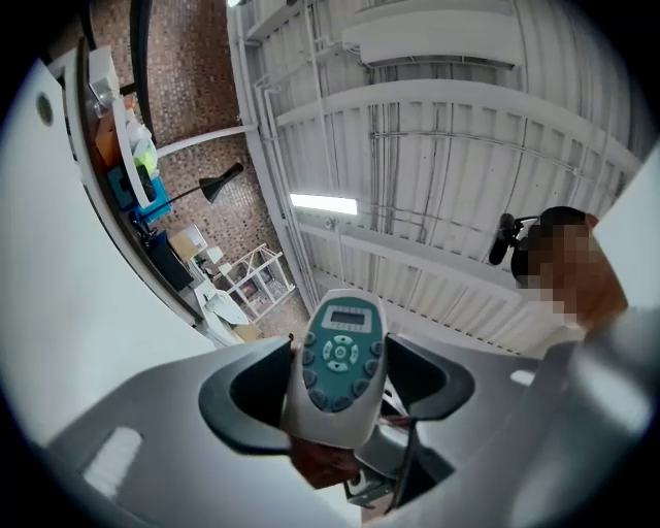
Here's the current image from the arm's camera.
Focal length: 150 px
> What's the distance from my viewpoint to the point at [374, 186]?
6.6 feet
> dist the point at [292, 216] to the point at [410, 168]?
7.3 feet
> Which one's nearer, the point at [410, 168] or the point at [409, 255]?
The point at [410, 168]
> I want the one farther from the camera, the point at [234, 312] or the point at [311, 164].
The point at [311, 164]
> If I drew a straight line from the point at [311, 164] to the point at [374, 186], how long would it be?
3.8 feet
